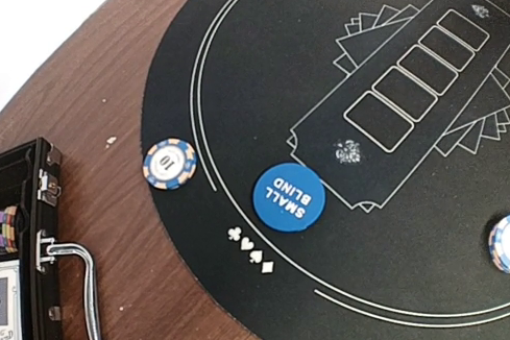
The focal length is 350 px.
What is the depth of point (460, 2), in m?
0.26
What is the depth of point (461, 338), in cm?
18.8
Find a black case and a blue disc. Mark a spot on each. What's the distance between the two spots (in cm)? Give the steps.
Black case: pixel (5, 186), depth ~ 29.0 cm
Blue disc: pixel (288, 198), depth ~ 23.6 cm
Offset in the image plane ~ 26.2 cm
Depth offset = 29.0 - 23.6 = 5.4 cm
Total distance = sqrt(offset in the image plane**2 + depth offset**2) = sqrt(26.2**2 + 5.4**2) = 26.8 cm
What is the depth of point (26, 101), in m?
0.34
